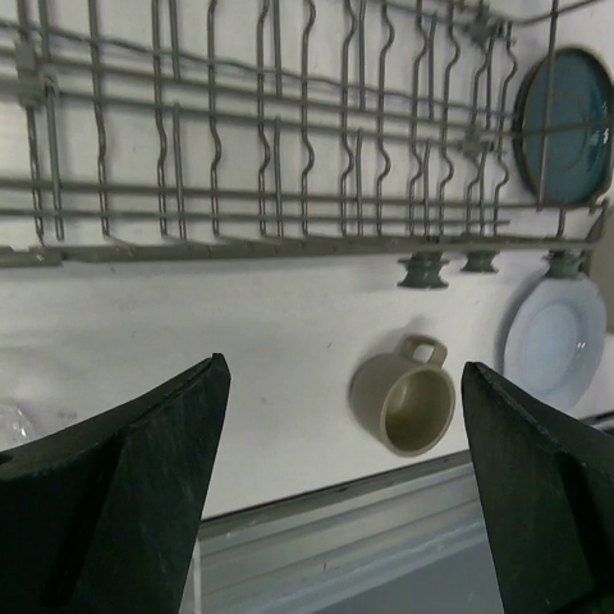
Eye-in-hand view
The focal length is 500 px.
(1) With the olive-grey mug as the fixed target, is the teal plate near (577, 173) moved down or up in the image? Format: JSON
Solution: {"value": "down"}
(2) From the camera's view, does the teal plate near (577, 173) sit to the right or to the left of the olive-grey mug? Format: JSON
Solution: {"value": "right"}
(3) Is a 18 cm forward movement of the gripper going to overshoot the olive-grey mug with the fingertips? Format: JSON
Solution: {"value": true}
(4) moving the gripper 58 cm forward: do the fingertips end up past the teal plate near (577, 173)? Format: JSON
Solution: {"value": true}
